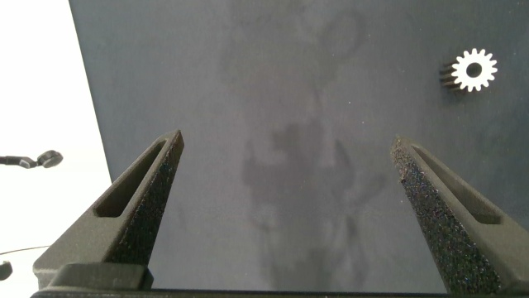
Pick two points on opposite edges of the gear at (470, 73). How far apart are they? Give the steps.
True span ≈ 3.9 cm
Edge pixels: (458, 57), (480, 87)
Apparent span = √((480 - 458)² + (87 - 57)²) = 37 px
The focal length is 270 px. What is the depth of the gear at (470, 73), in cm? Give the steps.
Depth = focal length × true span / apparent span = 270 × 3.9 / 37 = 28.5 cm
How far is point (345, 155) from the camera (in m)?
0.322
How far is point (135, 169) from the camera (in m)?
0.094
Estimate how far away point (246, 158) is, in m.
0.338
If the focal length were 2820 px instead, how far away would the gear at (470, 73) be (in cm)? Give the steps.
Depth = focal length × true span / apparent span = 2820 × 3.9 / 37 = 297.2 cm
